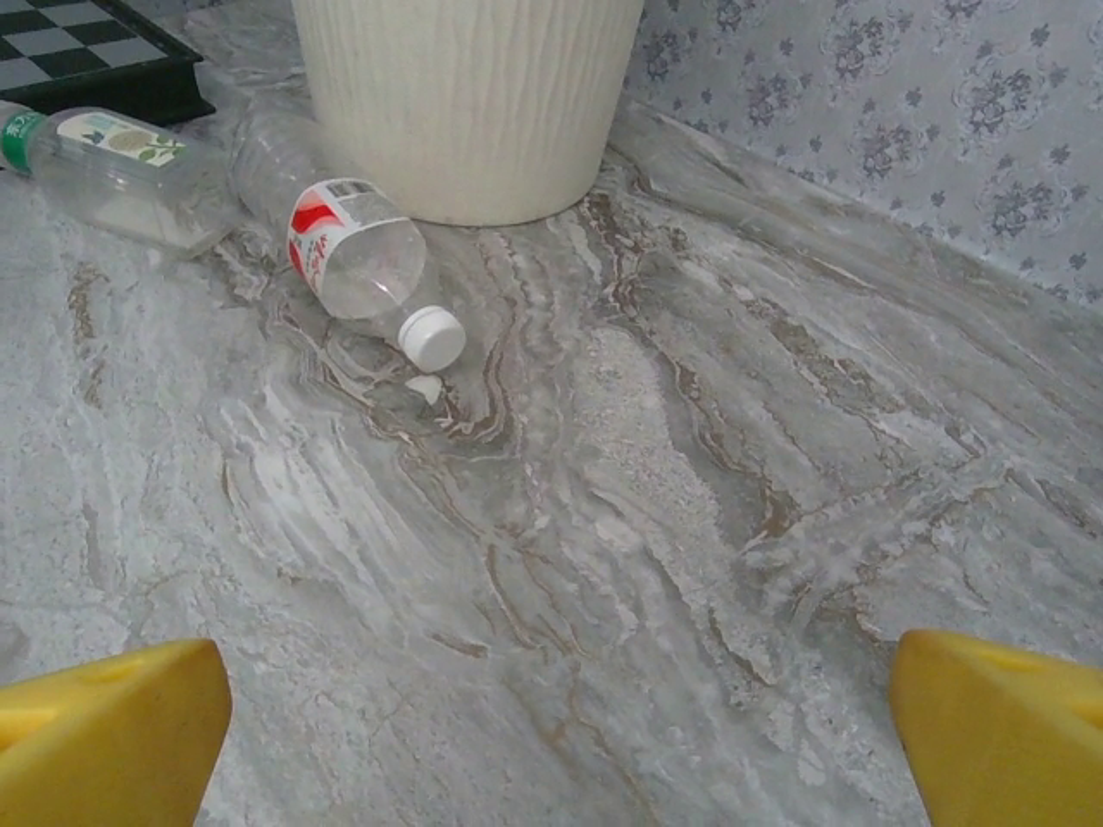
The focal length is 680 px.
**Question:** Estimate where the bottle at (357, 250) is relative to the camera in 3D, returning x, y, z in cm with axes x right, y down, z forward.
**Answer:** (-10.4, -8.7, 35.6)

